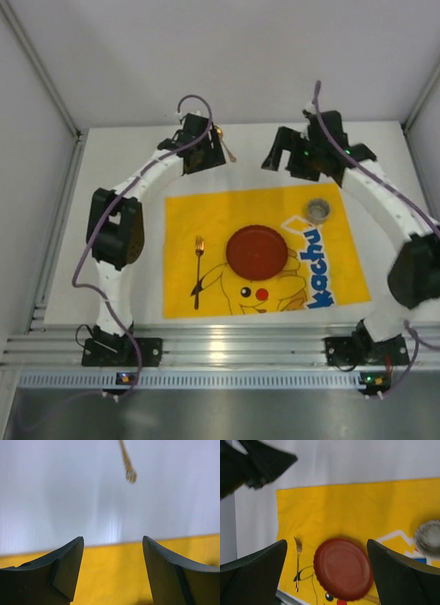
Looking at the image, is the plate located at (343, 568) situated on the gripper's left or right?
right

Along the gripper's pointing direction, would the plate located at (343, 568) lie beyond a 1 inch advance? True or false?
True

